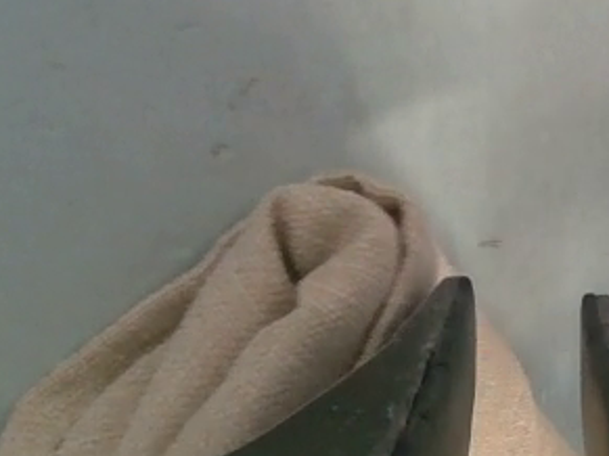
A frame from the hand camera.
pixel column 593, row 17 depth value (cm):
18.7
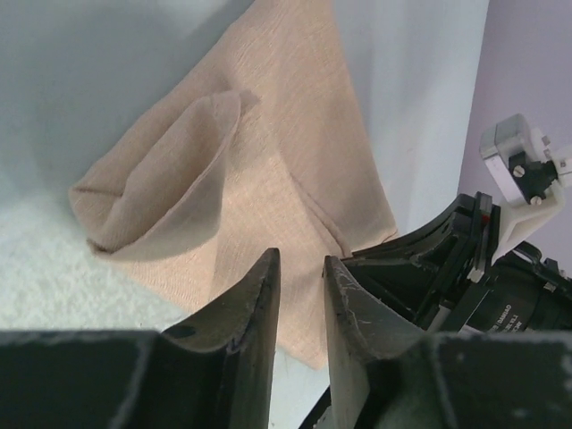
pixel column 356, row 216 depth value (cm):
30.7
